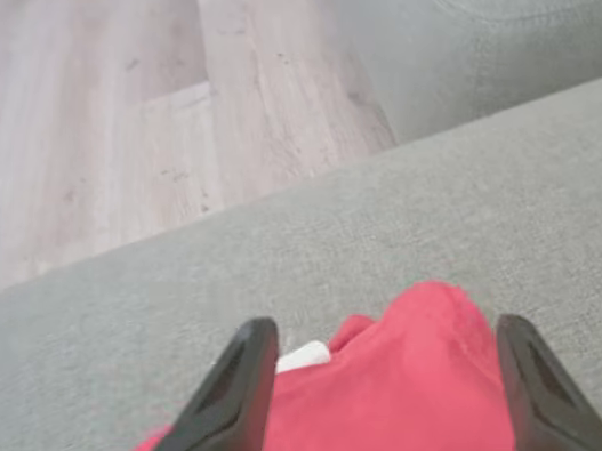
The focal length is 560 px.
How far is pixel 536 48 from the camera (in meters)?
0.422

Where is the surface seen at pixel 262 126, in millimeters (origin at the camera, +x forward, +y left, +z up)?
(963, 60, 161)

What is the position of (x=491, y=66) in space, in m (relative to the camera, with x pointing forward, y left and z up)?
(0.437, -0.150, 0.125)

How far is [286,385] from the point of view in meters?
0.161

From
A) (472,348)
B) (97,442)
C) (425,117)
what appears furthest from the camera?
(425,117)

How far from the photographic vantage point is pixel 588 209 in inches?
9.08

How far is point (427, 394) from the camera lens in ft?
0.500

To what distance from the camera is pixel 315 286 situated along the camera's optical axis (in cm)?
25.1

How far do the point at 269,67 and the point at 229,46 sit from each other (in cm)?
13.3

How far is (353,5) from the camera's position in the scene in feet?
2.333

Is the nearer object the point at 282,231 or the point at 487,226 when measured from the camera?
the point at 487,226

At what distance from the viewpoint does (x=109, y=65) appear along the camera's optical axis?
4.020ft

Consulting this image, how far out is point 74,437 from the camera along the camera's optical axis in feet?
0.784

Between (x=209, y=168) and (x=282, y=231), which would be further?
(x=209, y=168)

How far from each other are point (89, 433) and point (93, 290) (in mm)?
83

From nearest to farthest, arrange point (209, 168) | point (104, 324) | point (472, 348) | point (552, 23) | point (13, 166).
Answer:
1. point (472, 348)
2. point (104, 324)
3. point (552, 23)
4. point (209, 168)
5. point (13, 166)

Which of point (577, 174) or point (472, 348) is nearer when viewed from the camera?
point (472, 348)

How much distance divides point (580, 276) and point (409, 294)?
0.072m

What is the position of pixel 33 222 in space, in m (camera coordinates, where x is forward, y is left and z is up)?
(0.965, 0.423, 0.002)

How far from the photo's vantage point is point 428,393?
0.502 ft

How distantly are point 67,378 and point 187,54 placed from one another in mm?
998

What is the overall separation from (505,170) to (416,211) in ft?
0.160

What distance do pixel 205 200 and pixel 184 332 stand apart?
63.9cm
